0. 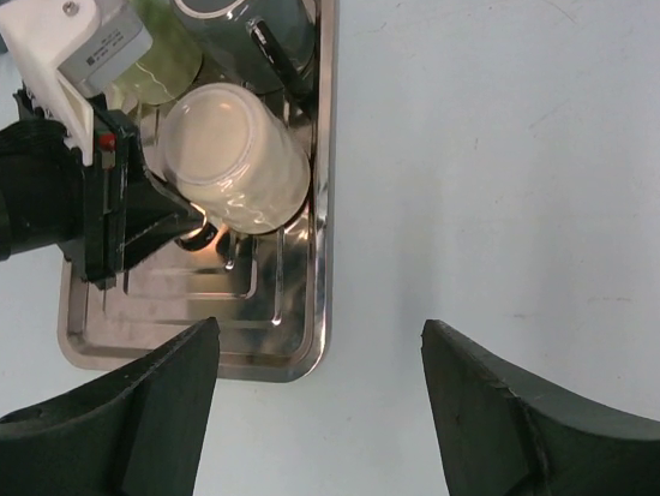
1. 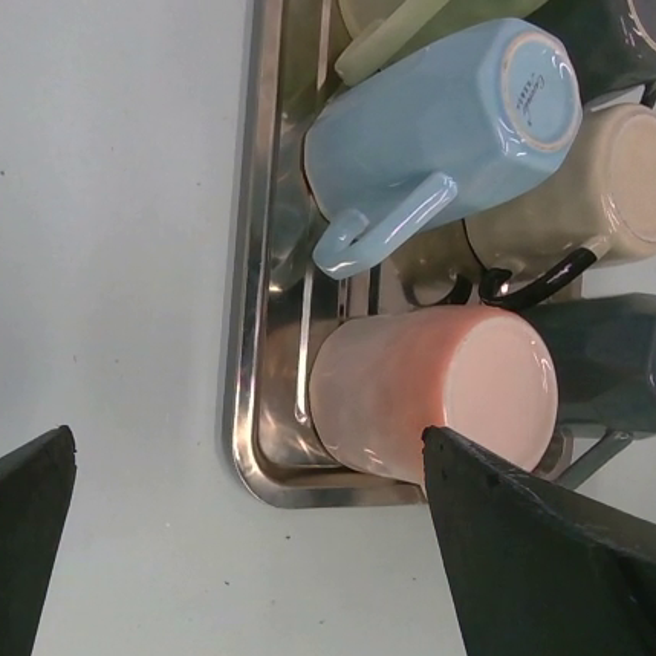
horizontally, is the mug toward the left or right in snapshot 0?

left

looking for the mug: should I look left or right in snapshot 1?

right

